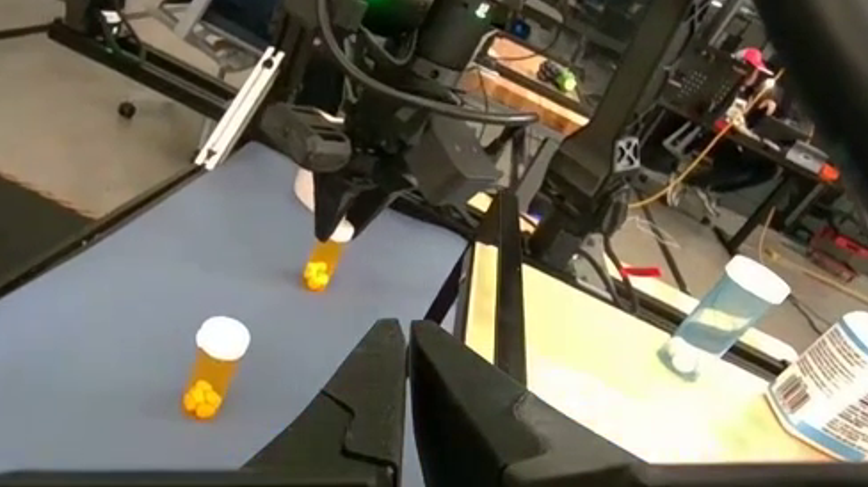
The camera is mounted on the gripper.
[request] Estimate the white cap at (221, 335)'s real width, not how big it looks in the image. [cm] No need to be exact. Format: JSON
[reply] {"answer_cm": 3}
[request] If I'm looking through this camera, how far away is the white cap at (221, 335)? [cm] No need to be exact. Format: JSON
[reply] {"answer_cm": 31}
